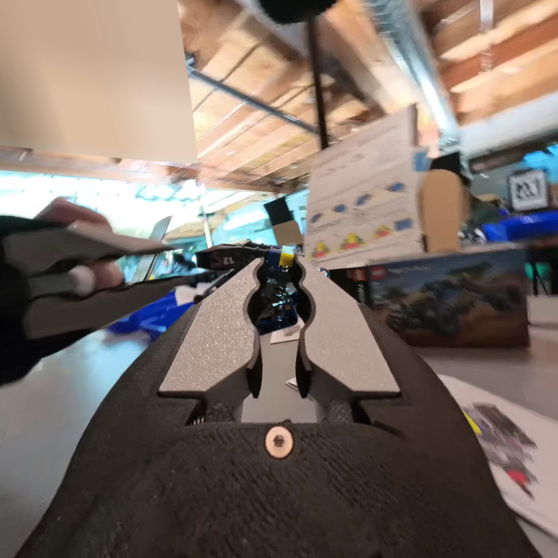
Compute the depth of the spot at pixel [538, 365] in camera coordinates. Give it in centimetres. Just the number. 28.0
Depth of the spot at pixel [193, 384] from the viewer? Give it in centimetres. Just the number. 6.5
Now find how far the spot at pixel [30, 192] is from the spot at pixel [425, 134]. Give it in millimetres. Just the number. 7805
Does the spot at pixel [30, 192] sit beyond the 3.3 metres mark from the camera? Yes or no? Yes.
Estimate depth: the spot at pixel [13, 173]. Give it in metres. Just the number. 3.785
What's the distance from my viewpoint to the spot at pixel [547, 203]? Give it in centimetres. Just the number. 183.4
